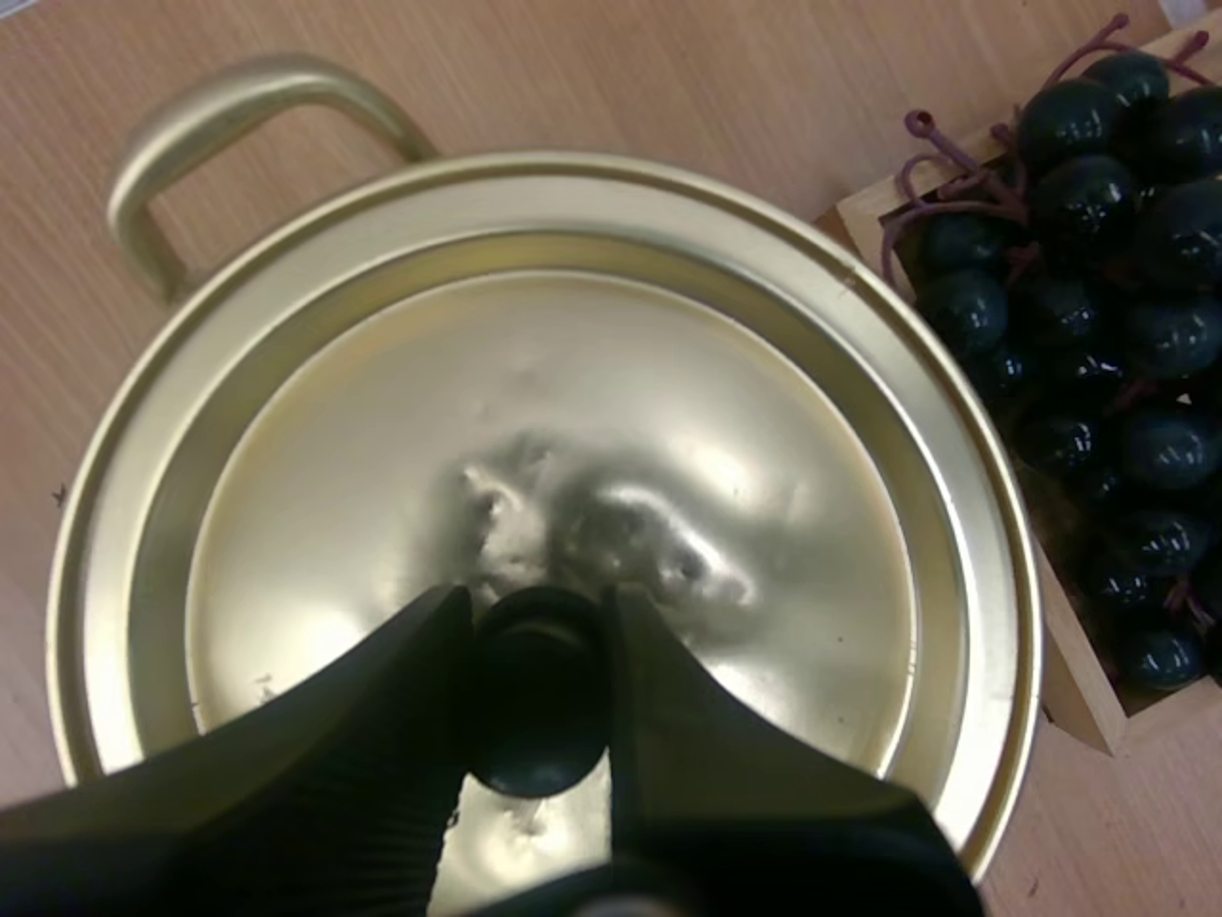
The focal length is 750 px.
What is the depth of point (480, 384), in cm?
13.8
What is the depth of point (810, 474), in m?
0.140
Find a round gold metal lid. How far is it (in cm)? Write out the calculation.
Pixel: (499, 373)
Edge pixels: (95, 441), (1025, 540)
Span in the image = sqrt((1025 - 95)^2 + (540 - 441)^2) = 935 px
Physical span: about 16.6 cm
Depth = focal length * physical span / span in the image = 750 * 16.6 / 935 = 13.3 cm
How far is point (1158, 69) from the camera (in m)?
0.171
